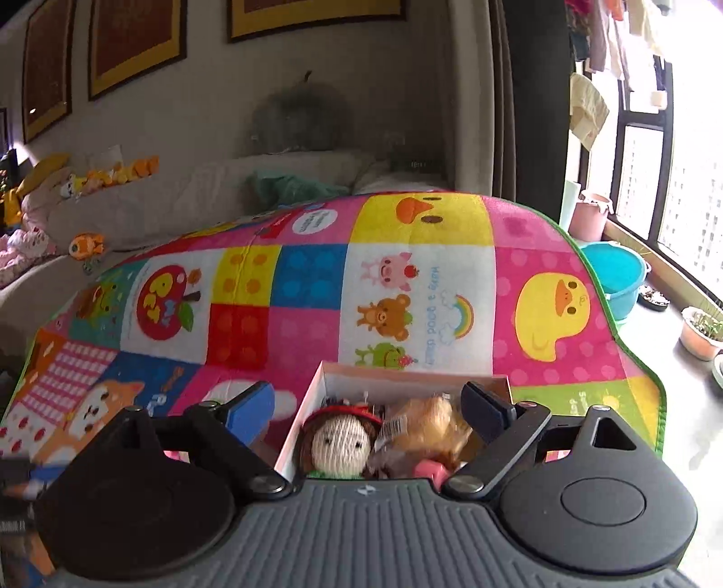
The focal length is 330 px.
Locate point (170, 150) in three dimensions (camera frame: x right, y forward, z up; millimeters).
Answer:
(-872, 1207, 691)

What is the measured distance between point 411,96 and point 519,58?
0.474 meters

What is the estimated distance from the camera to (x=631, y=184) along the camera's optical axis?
212.6 centimetres

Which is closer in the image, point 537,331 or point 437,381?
point 437,381

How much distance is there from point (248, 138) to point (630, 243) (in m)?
2.775

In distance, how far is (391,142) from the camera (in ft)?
3.714

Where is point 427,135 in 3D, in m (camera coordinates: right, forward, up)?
(0.223, 1.105, 0.621)

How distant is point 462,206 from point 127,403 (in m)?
0.589

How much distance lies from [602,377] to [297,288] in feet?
1.451

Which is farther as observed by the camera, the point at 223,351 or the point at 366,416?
the point at 223,351

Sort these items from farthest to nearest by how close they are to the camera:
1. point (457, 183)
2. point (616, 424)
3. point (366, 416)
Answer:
point (457, 183) > point (366, 416) > point (616, 424)

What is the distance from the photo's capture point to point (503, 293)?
16.66 inches

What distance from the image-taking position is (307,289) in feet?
1.502

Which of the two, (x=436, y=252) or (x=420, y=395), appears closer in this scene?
(x=420, y=395)

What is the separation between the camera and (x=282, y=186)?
93.5 centimetres

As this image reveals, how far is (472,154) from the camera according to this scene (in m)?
0.693

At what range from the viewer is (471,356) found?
0.424 meters

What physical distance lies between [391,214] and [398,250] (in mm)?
86

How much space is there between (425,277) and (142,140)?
155.5cm

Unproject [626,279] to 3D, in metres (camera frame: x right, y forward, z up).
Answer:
(0.904, 0.912, 0.092)

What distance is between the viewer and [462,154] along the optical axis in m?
0.704

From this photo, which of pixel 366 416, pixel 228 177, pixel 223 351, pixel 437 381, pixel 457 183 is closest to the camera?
pixel 366 416

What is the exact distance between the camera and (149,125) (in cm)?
116.1
